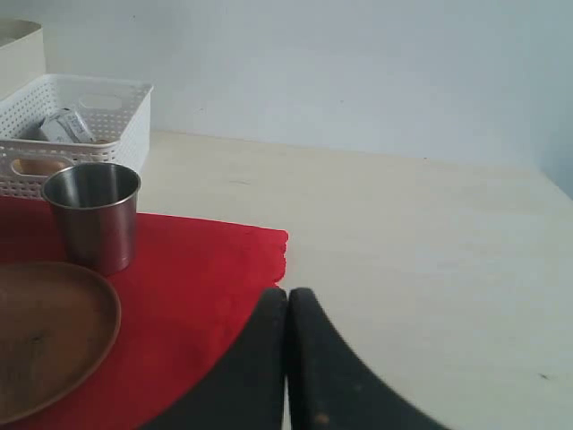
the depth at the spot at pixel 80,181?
Approx. 402 millimeters.
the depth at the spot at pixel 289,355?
Approx. 102 millimeters.
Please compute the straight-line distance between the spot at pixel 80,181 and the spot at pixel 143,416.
Approx. 216 millimeters.
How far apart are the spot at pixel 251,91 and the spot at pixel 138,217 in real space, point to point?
Approx. 289 millimeters.
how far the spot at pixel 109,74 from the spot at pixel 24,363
Approx. 468 millimeters.
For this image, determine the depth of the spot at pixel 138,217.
Approx. 454 millimeters.
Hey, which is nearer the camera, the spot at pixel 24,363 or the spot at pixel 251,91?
The spot at pixel 24,363.
